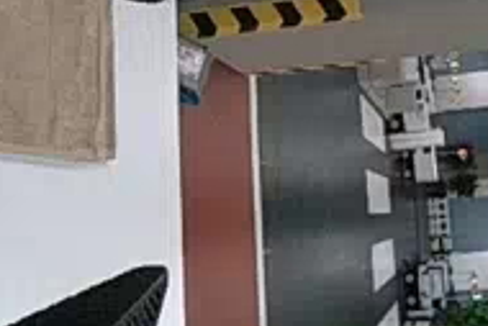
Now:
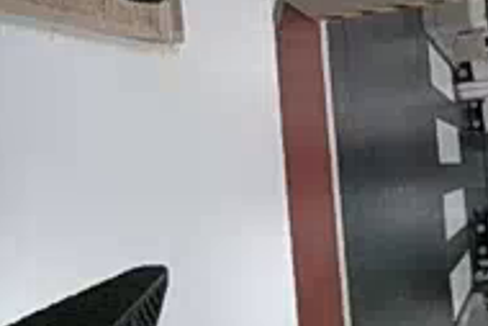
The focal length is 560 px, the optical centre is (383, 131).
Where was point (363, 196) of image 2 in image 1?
[287, 248]
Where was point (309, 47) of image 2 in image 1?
[238, 100]
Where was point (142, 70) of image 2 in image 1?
[43, 186]
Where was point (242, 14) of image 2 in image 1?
[147, 118]
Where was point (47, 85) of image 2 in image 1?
out of view
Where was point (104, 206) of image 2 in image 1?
out of view
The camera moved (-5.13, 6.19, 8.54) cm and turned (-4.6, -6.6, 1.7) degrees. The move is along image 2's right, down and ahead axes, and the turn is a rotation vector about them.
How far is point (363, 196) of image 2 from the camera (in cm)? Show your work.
In image 1: (287, 248)
Lens distortion: small
Corrected for the turn = (287, 248) rotated by (4.6, 6.6, -1.7) degrees = (356, 202)
Disparity in x = 356 - 363 = -7 px, too small to triangulate
Estimated depth ≈ 375.3 cm
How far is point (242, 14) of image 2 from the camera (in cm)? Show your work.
In image 1: (147, 118)
Lens distortion: small
Corrected for the turn = (147, 118) rotated by (4.6, 6.6, -1.7) degrees = (218, 80)
Disparity in y = 80 - 14 = 66 px
Pixels from centre = 80 - 131 = -51 px
Depth = (focal length · move down - pixels from centre · move ahead) / disparity = (560 · 6.19 - (-51) · 8.54) / 66 = (3466.4 - (-435.54)) / 66 = 3901.94 / 66 = 59.1 cm
